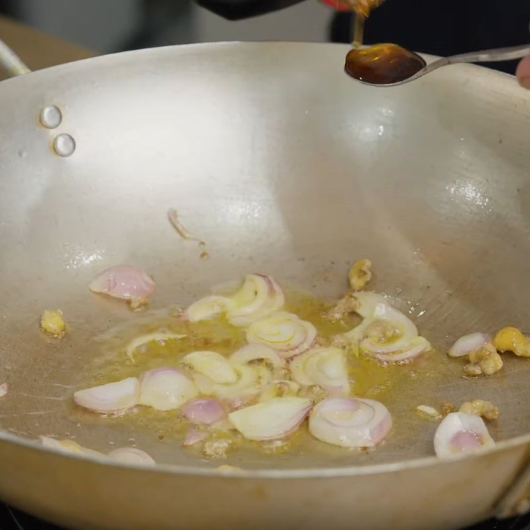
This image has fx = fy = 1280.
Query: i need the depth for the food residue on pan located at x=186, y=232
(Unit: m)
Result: about 0.554 m
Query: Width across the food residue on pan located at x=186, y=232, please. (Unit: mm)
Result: about 4 mm
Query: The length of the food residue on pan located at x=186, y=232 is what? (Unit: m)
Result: about 0.027 m
